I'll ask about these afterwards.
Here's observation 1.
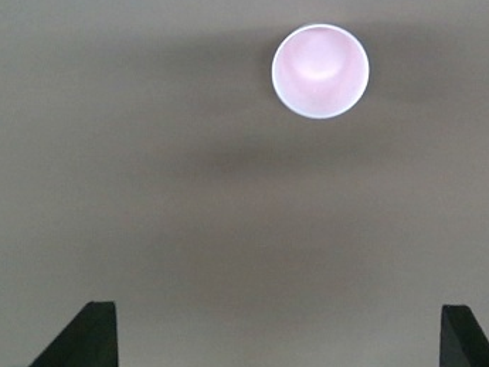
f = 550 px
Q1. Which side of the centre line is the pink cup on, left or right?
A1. Right.

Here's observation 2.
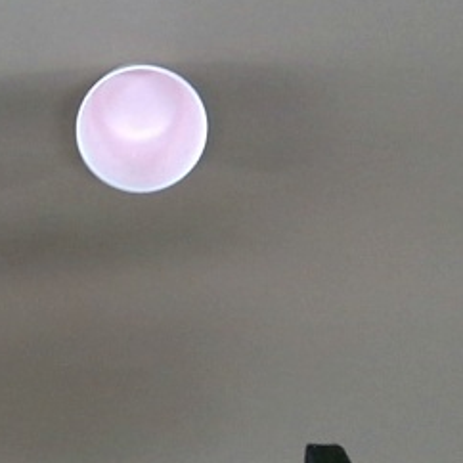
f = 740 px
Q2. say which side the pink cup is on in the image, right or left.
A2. Left.

